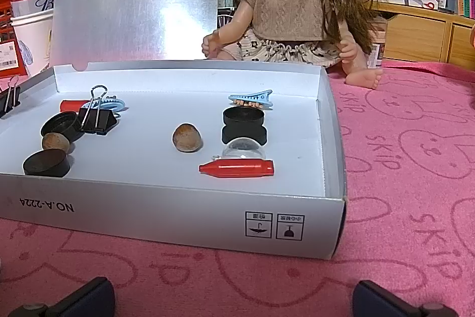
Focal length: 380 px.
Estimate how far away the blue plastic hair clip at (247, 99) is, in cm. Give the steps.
True size ≈ 3.4 cm
Endpoints: (229, 100), (268, 99)
Size in pixels = √((268 - 229)² + (100 - 99)²) = 39 px
Distance = focal length · true size / size in pixels = 380 · 3.4 / 39 = 33.1 cm
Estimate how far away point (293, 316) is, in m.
0.15
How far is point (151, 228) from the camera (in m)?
0.18
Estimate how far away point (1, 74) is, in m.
0.51
